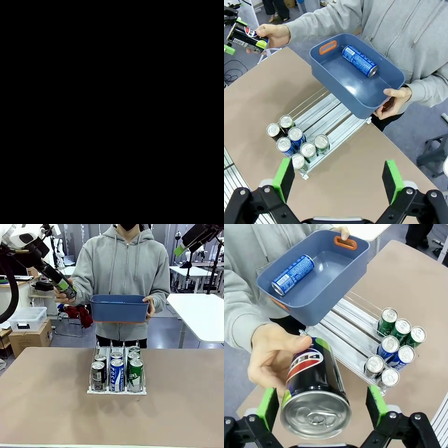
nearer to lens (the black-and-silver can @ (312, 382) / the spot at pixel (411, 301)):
the black-and-silver can @ (312, 382)
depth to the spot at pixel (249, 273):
435mm
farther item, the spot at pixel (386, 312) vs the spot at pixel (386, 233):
the spot at pixel (386, 233)
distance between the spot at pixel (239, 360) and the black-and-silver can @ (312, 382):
1802mm
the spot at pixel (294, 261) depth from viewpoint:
449mm
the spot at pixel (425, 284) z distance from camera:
700mm
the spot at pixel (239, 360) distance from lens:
1582mm
